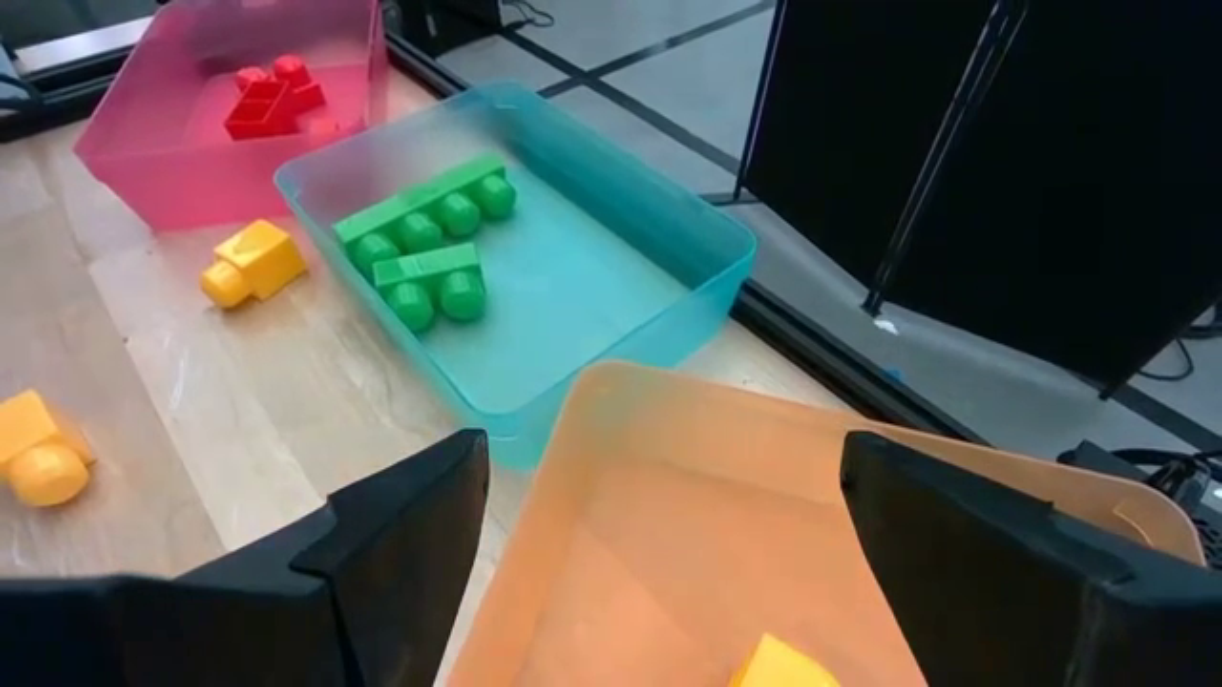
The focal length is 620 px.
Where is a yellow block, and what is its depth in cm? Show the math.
Position in the image: (260, 264)
Opposite edges: (209, 295), (291, 239)
Size in pixels = √((291 − 209)² + (295 − 239)²) = 99 px
True size ≈ 6.0 cm
Distance from the camera = focal length × true size ÷ size in pixels = 620 × 6.0 ÷ 99 = 37.6 cm
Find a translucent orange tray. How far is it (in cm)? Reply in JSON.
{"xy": [684, 552], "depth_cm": 29.8}
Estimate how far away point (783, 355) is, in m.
0.372
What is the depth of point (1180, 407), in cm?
136.3
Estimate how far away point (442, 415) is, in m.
0.349
